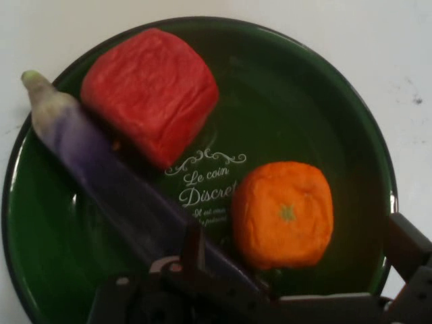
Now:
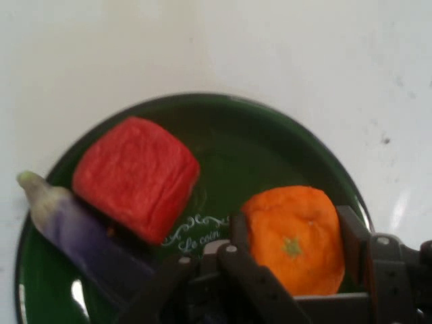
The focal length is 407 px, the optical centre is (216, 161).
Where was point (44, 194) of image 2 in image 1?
[48, 96]
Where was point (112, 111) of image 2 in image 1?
[130, 30]
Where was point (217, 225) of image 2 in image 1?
[227, 162]
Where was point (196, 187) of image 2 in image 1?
[210, 121]
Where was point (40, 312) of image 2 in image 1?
[28, 223]
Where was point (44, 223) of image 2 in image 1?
[44, 128]
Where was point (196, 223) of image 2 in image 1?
[204, 157]
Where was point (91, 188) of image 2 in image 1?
[102, 93]
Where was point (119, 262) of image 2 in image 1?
[122, 180]
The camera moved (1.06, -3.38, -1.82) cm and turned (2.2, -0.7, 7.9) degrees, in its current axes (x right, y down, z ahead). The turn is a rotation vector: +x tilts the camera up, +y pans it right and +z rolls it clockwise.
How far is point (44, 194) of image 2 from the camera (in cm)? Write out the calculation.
Same point in image 1: (48, 96)
Lens distortion: small
Corrected for the turn = (48, 96) rotated by (-2.2, 0.7, -7.9) degrees = (48, 135)
Parallax in y = 135 - 194 = -59 px
Pixels from centre = 135 - 161 = -26 px
Depth = (focal length * move down - pixels from centre * move ahead) / parallax = (407 * (-3.38) - (-26) * (-1.82)) / (-59) = (-1375.66 - 47.32) / (-59) = -1422.98 / (-59) = 24.1 cm
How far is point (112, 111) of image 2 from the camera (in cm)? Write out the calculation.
Same point in image 1: (130, 30)
Lens distortion: small
Corrected for the turn = (130, 30) rotated by (-2.2, 0.7, -7.9) degrees = (120, 60)
Parallax in y = 60 - 111 = -51 px
Pixels from centre = 60 - 161 = -101 px
Depth = (focal length * move down - pixels from centre * move ahead) / parallax = (407 * (-3.38) - (-101) * (-1.82)) / (-51) = (-1375.66 - 183.82) / (-51) = -1559.48 / (-51) = 30.6 cm
